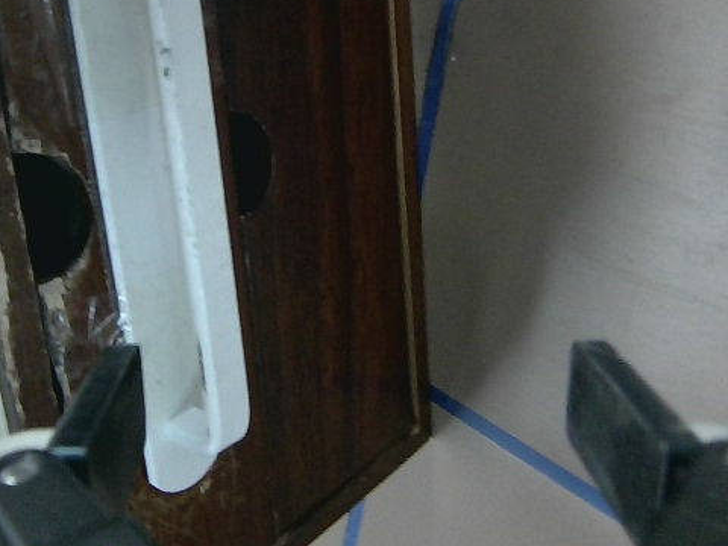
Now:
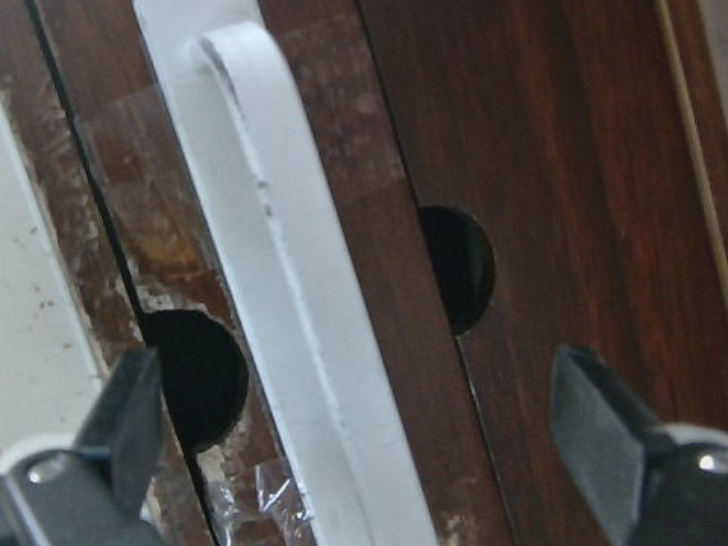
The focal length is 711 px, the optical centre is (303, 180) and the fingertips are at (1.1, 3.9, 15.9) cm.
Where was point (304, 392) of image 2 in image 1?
[142, 236]
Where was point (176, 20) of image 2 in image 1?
out of view
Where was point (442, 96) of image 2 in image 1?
[255, 28]
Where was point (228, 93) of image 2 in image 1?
out of view
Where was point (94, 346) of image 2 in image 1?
out of view
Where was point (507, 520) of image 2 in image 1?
[257, 363]
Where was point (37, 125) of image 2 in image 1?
out of view
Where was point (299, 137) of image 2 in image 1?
[196, 21]
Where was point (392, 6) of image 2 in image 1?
out of view
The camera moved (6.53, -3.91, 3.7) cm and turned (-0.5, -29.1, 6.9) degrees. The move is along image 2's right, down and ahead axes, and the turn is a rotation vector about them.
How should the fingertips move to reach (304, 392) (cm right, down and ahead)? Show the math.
Match in image 1: (142, 236)
Lens distortion: small
Corrected for the turn = (142, 236) rotated by (0.5, 29.1, -6.9) degrees = (518, 227)
Disparity in x = 518 − 304 = 214 px
Pixels from centre = 518 − 303 = 215 px
Depth = (focal length × move right − pixels from centre × move ahead) / disparity = (711 × 6.53 − 215 × 3.7) / 214 = (4642.83 − 795.5) / 214 = 3847.33 / 214 = 18.0 cm
Right of the camera = (x − centre x) × depth / focal length = (304 − 303) × 18.0 / 711 = 0.0 cm
Down from the camera = (y − centre y) × depth / focal length = (392 − 180) × 18.0 / 711 = 5.4 cm
Offset = (right, down, depth) − fingertips = (0.0, 5.4, 18.0) − (1.1, 3.9, 15.9) = (-1.1, 1.5, 2.1) cm
Between the fingers? no
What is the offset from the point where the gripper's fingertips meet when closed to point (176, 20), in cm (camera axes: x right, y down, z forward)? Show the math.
Match in image 1: out of view, so can't triangulate
Depth by eye ≈ 17.1 cm
Right of the camera = (x − centre x) × depth / focal length = (176 − 303) × 17.1 / 711 = -3.1 cm
Down from the camera = (y − centre y) × depth / focal length = (20 − 180) × 17.1 / 711 = -3.8 cm
Offset = (right, down, depth) − fingertips = (-3.1, -3.8, 17.1) − (1.1, 3.9, 15.9) = (-4.2, -7.7, 1.2) cm
Between the fingers? no
